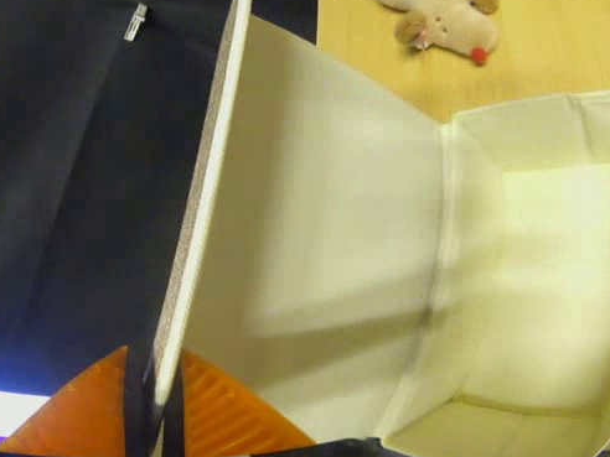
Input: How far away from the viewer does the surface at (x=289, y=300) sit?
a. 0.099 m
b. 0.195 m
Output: b
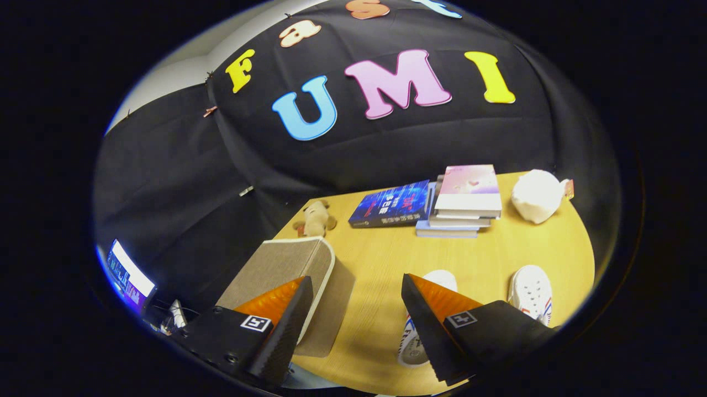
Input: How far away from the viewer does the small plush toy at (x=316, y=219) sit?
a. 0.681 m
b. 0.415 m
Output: a
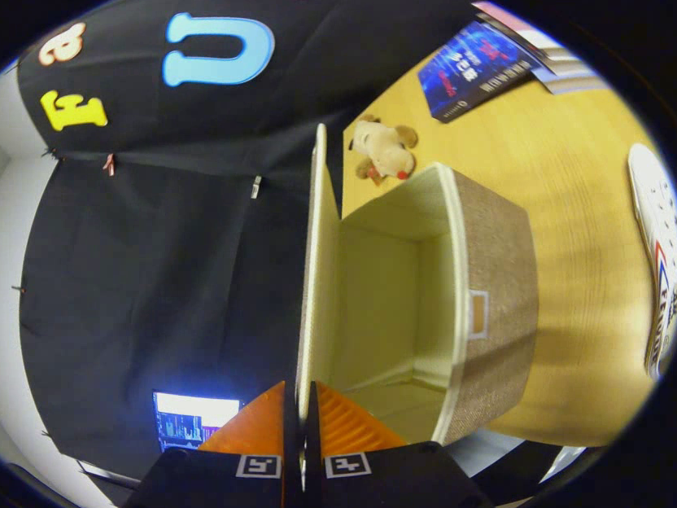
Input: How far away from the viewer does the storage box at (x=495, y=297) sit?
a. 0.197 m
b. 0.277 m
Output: a
